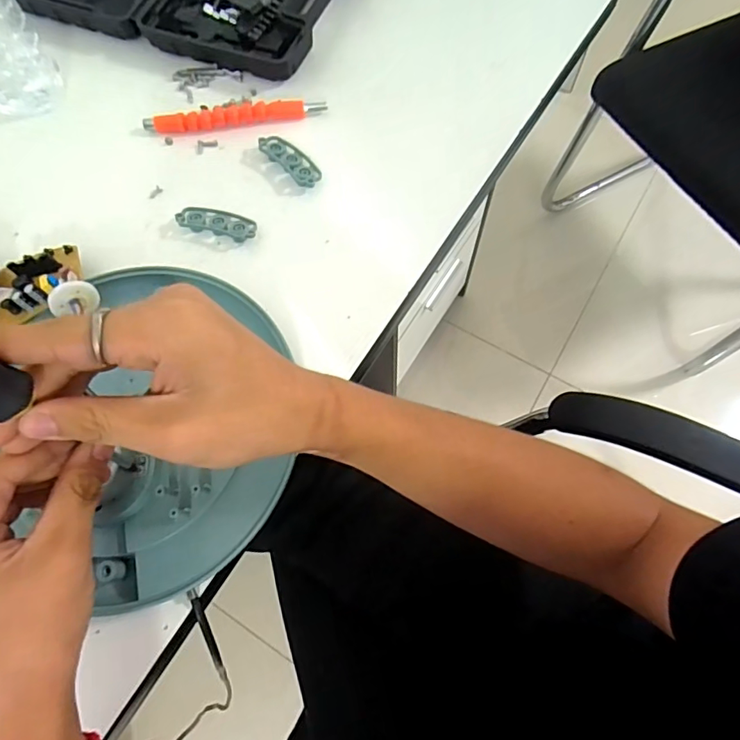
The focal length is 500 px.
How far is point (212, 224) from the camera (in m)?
0.422
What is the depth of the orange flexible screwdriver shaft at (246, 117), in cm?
46.2
